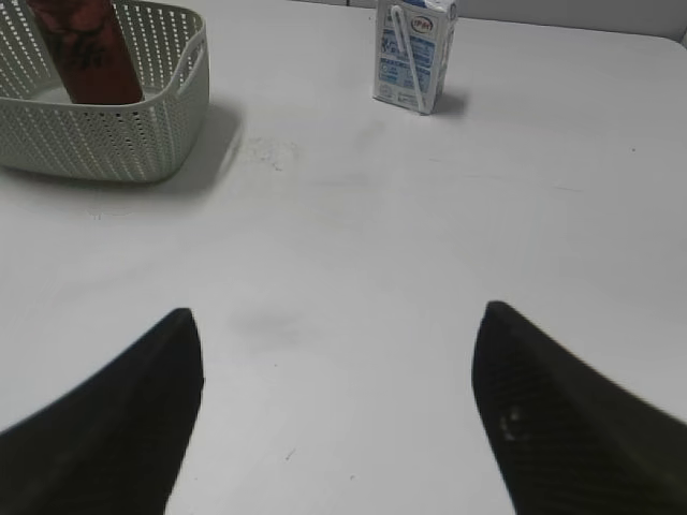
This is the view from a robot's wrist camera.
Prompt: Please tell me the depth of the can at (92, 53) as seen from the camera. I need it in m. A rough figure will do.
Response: 0.39 m

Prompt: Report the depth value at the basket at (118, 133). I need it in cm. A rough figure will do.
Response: 36 cm

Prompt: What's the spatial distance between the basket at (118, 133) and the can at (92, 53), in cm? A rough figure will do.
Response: 8 cm

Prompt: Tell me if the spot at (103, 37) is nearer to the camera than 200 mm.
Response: No

